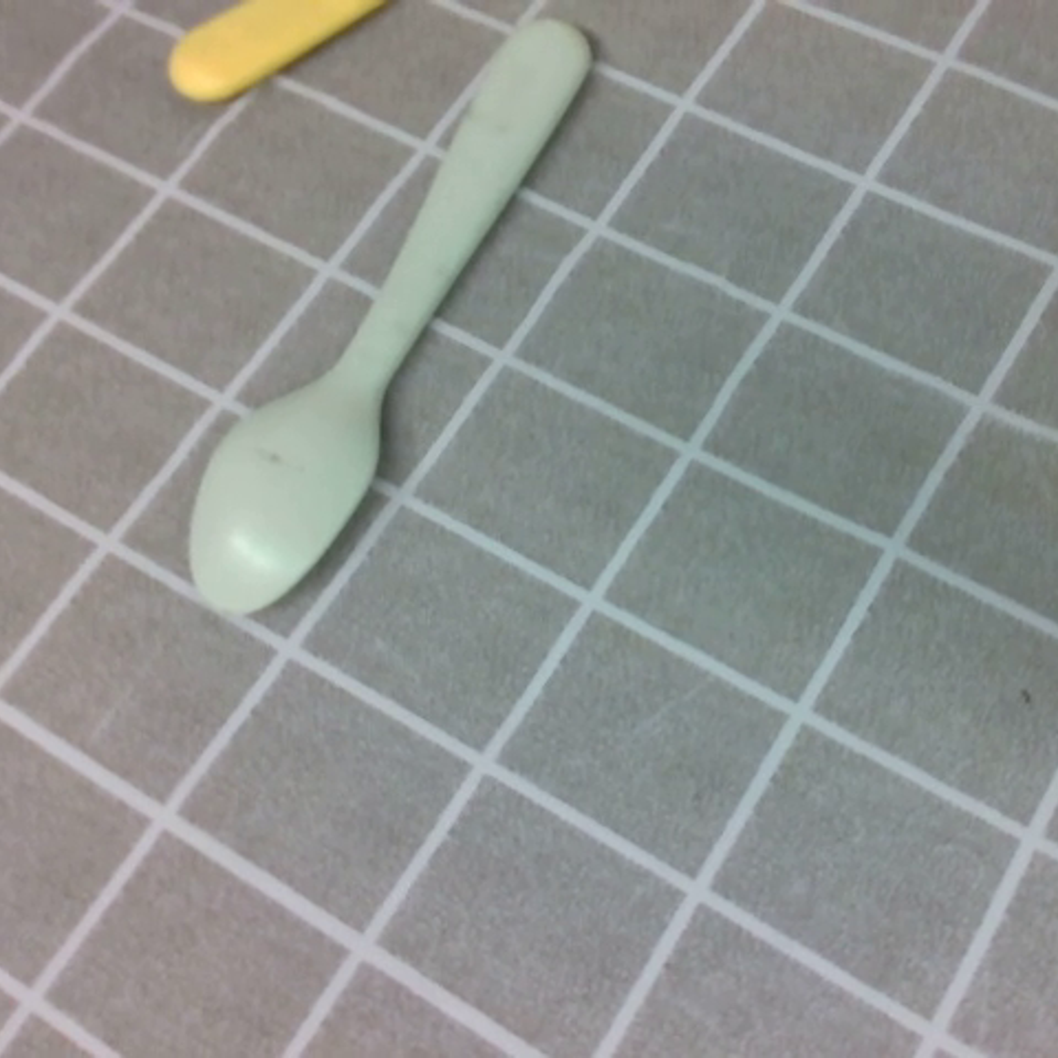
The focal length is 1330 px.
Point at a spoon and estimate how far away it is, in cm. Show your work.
Position in the image: (366, 353)
Edge pixels: (203, 598), (590, 48)
Size in the image = sqrt((590 - 203)^2 + (598 - 48)^2) = 673 px
Real size: about 15.6 cm
Depth = focal length * real size / size in the image = 1330 * 15.6 / 673 = 30.8 cm
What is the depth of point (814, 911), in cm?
24.5
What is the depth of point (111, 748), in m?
0.268
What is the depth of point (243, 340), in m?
0.303
